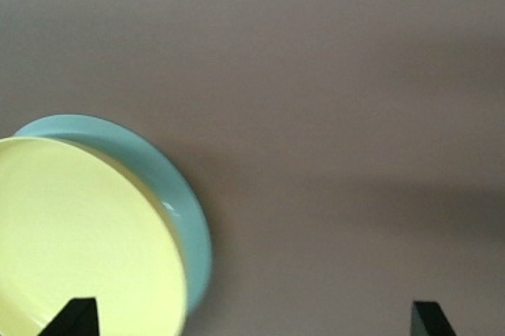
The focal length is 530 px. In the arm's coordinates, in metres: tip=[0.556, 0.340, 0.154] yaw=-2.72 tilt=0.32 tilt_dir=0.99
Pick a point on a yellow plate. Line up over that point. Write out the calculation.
Yellow plate: pixel (51, 223)
Going straight down, the gripper lands at: (347, 149)
Offset right in the picture ≈ -0.201 m
Offset up in the picture ≈ -0.063 m
Picture right, in the arm's axes = (cos(yaw), sin(yaw)) = (cos(-2.72), sin(-2.72)) = (-0.912, -0.409)
Picture up, in the arm's axes = (-sin(yaw), cos(yaw)) = (0.409, -0.912)
Move = offset right × picture right + offset up × picture up = -0.201 × (-0.912, -0.409) + (-0.063) × (0.409, -0.912) = (0.158, 0.140) m
Target = tip + move = (0.556, 0.340) + (0.158, 0.140) = (0.714, 0.480) m
Distance to move = √(0.158² + 0.140²) = 0.211 m
Lined up before the move (within 0.02 m)? 0.211 ≥ 0.02, so no
